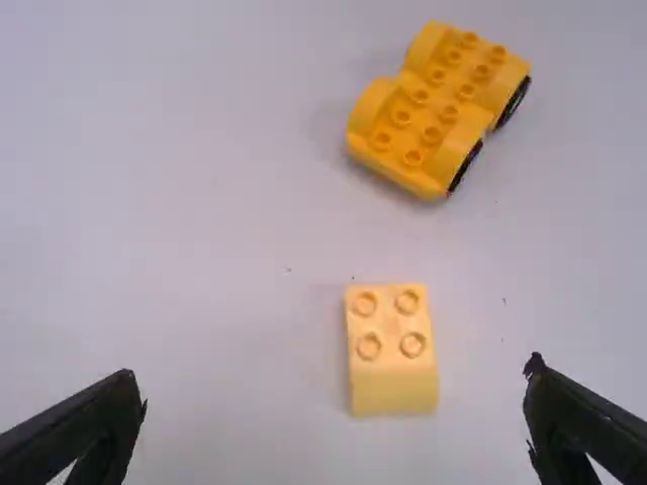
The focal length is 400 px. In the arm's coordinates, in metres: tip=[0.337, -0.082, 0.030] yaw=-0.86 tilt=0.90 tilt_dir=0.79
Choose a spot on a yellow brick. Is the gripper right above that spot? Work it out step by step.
Yellow brick: at (391, 358)
Where the gripper would land: (348, 403)
Error right in the image: about 0.016 m
Error up in the image: about 0.015 m
Image right, in the arm's axes = (cos(yaw), sin(yaw)) = (cos(-0.86), sin(-0.86)) = (0.652, -0.758)
Image up, in the arm's axes = (-sin(yaw), cos(yaw)) = (0.758, 0.652)
Move = error right * image right + error up * image up = 0.016 * (0.652, -0.758) + 0.015 * (0.758, 0.652) = (0.022, -0.002) m
New position = tip + move = (0.337, -0.082) + (0.022, -0.002) = (0.359, -0.084) m
Length of the move = sqrt(0.022^2 + (-0.002)^2) = 0.022 m
Lined up (within 0.02 m)? 0.022 >= 0.02, so no
